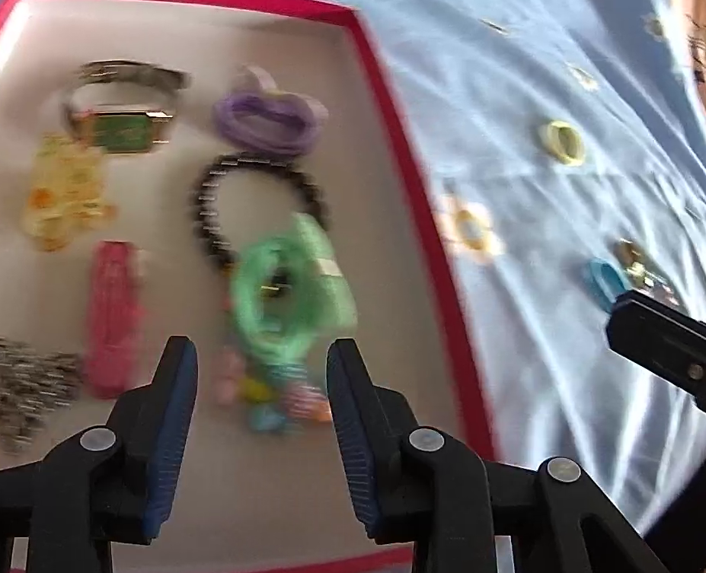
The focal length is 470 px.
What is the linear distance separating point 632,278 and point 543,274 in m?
0.103

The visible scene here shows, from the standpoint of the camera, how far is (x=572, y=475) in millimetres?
75

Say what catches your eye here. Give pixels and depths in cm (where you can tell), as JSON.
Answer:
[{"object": "black bead bracelet", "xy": [259, 203]}, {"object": "green scrunchie", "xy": [290, 291], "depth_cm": 17.1}, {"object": "purple hair tie", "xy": [266, 112]}, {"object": "pink hair clip", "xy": [111, 314], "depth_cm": 14.5}, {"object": "silver chain", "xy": [12, 386]}, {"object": "red-rimmed tray", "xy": [385, 90], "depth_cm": 23.0}]

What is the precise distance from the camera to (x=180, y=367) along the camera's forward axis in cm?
10.0

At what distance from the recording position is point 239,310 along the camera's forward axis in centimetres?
15.4

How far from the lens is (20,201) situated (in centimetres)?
15.4

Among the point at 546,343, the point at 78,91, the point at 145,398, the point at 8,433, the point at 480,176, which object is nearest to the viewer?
the point at 145,398

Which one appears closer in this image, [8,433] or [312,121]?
[8,433]

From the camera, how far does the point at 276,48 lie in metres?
0.250

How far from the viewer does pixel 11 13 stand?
0.173 metres

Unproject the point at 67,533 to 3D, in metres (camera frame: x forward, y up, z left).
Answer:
(0.051, -0.037, 0.038)

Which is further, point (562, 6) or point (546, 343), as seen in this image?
point (562, 6)

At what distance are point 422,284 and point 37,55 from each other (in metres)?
0.226

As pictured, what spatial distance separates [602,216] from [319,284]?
251 mm

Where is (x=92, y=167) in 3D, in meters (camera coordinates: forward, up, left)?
(0.151, 0.043, 0.096)

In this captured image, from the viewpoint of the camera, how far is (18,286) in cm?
14.2

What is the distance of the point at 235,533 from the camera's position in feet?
0.455

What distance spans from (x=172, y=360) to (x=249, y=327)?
54 mm
